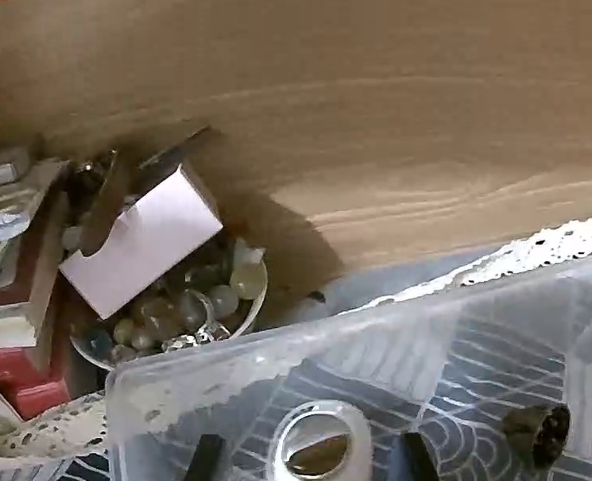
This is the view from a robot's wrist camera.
<question>Say whether the point at (390, 104) is located less than 20 cm from the camera that shot this.
(1) No (2) Yes</question>
<answer>(1)</answer>
<question>What's the distance from my viewpoint to the point at (164, 28)?
(1) 32.9 cm (2) 22.3 cm</question>
<answer>(2)</answer>
<question>I'd like the distance from the camera to the point at (172, 98).
(1) 11.7 cm (2) 24.5 cm</question>
<answer>(2)</answer>
<question>How far off is the point at (123, 257) from the point at (390, 104)?
(1) 11.6 cm (2) 17.1 cm</question>
<answer>(2)</answer>
<question>Is the distance from the camera to the point at (123, 257) greater than the distance to the point at (513, 138)?
(1) No (2) Yes</question>
<answer>(1)</answer>
<question>camera to the point at (377, 209) distance pls
(1) 64.0 cm (2) 31.6 cm</question>
<answer>(2)</answer>
<question>How far from the camera would you say the point at (242, 113) is?
(1) 25.9 cm (2) 48.8 cm</question>
<answer>(1)</answer>
<question>how far the point at (164, 28) from the point at (242, 113)
(1) 6.4 cm (2) 22.4 cm (3) 12.0 cm</question>
<answer>(1)</answer>
